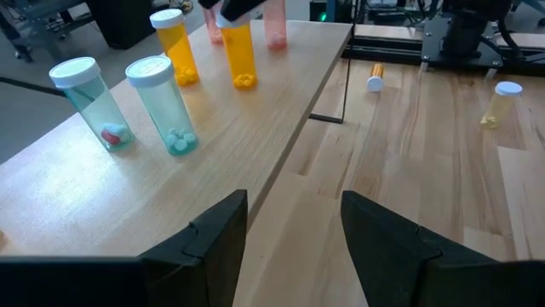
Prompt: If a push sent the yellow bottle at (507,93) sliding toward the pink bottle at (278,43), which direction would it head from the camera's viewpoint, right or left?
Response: Left

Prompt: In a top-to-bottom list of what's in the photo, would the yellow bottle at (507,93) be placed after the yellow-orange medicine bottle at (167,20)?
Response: Yes

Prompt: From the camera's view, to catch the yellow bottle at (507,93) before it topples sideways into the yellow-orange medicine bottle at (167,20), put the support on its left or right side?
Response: Left

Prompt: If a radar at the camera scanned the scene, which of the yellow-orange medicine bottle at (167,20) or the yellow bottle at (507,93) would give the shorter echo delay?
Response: The yellow-orange medicine bottle

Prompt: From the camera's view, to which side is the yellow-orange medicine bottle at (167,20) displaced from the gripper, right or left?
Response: Left

